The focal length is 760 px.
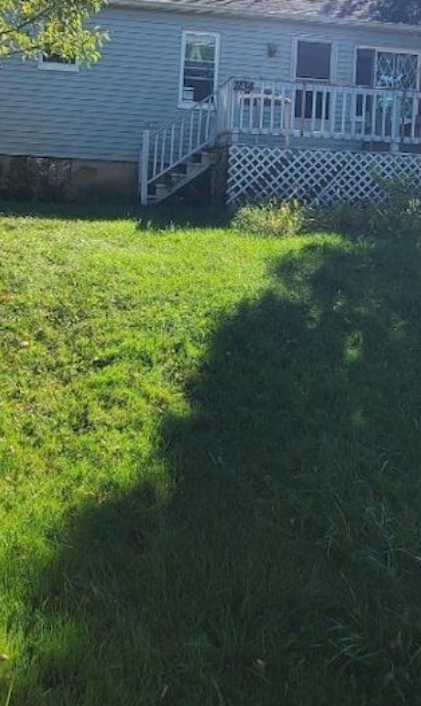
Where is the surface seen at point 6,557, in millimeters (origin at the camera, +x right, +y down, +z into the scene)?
(-800, 785, 3140)

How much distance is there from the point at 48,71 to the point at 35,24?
524 centimetres

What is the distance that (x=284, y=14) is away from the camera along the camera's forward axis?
13431mm

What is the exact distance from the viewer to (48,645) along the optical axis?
269 cm

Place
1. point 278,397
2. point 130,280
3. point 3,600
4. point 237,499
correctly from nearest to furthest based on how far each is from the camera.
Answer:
point 3,600, point 237,499, point 278,397, point 130,280

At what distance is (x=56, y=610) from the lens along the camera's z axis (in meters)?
2.87

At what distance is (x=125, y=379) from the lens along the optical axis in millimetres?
4634

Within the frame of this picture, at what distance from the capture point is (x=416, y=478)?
3834 millimetres

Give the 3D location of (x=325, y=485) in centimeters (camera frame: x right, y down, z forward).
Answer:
(54, 61, 373)

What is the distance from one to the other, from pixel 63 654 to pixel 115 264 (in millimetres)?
4300

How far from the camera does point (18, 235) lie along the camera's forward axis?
25.6ft

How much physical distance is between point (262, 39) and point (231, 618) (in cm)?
1279

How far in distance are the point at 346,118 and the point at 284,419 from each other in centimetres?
894

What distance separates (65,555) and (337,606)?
1.07 meters

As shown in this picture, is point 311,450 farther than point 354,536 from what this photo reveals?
Yes

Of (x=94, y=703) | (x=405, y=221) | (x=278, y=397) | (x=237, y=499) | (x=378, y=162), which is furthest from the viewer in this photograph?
(x=378, y=162)

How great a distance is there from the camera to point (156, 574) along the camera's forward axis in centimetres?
308

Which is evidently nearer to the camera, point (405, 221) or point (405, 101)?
point (405, 221)

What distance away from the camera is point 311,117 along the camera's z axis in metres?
12.1

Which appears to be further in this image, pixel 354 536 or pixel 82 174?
pixel 82 174

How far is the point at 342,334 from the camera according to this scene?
5.34 metres

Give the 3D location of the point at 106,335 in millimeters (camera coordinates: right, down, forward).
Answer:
(-696, -132, 5143)

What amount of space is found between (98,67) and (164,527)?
1172 cm
